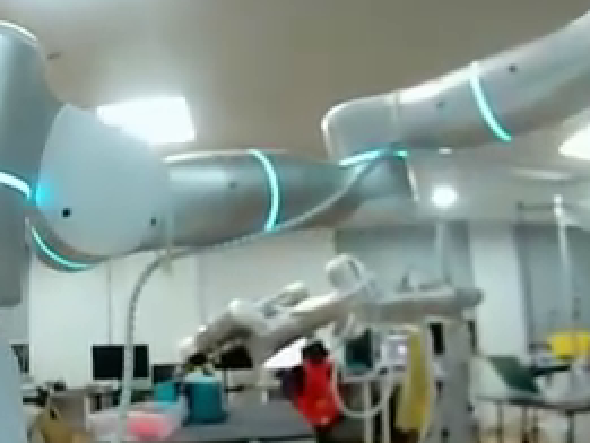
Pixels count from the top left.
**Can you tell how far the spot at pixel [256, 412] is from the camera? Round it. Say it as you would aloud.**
one hundred ninety-two centimetres

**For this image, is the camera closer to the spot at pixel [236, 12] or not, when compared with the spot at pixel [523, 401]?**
no

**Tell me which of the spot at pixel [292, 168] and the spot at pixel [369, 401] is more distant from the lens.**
the spot at pixel [369, 401]

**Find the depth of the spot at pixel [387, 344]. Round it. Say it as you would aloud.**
five hundred nine centimetres

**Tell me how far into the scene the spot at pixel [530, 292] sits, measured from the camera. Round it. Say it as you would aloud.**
four hundred ninety-eight centimetres

